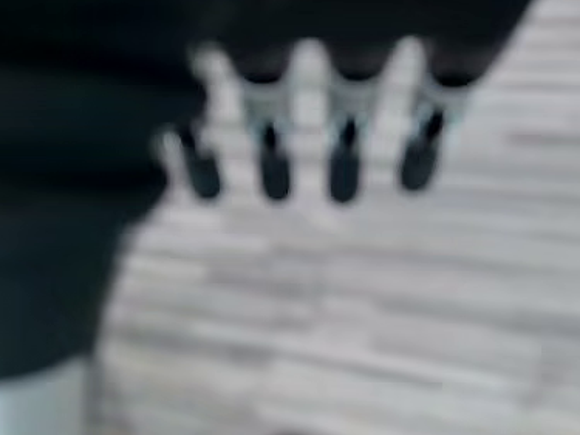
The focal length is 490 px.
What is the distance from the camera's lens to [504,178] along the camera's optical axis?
72.5cm

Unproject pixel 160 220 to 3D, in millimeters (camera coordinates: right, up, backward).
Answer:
(-221, -8, -857)

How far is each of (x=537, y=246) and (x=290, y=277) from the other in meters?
0.350

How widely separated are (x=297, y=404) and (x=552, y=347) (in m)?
0.327

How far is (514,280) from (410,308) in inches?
5.56

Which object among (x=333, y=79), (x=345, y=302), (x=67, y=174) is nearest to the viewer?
(x=67, y=174)

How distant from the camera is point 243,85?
0.402ft

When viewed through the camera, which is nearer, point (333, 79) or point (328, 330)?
point (333, 79)

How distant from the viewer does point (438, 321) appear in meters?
0.624

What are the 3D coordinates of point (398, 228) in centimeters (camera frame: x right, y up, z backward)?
(16.2, -1.7, -72.2)

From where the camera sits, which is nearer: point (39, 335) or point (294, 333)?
point (39, 335)

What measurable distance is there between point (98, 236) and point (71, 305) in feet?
0.048

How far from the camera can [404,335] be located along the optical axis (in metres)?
0.625

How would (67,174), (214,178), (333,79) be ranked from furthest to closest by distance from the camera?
(214,178) > (333,79) > (67,174)

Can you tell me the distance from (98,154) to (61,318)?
0.030 metres

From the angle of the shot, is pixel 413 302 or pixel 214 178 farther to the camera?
pixel 413 302

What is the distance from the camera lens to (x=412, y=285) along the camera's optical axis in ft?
2.177

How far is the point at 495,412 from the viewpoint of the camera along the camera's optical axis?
1.770 ft

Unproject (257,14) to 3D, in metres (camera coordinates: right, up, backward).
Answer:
(-0.005, 0.031, -0.081)

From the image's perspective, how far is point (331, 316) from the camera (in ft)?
2.197

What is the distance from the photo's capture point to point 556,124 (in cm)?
75.4

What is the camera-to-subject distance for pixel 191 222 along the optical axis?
0.838 metres
